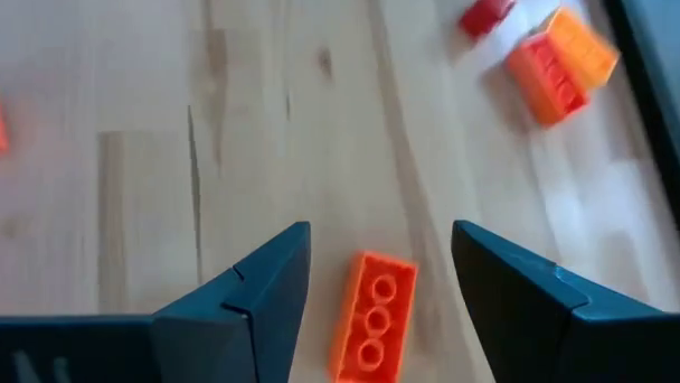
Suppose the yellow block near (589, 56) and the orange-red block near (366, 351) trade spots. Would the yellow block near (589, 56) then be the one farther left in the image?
yes

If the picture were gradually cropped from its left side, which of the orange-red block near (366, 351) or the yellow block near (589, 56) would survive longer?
the yellow block

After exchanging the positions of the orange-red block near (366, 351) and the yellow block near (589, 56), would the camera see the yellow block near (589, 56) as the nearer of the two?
yes

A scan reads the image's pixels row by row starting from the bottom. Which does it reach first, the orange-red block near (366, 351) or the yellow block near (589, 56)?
the orange-red block

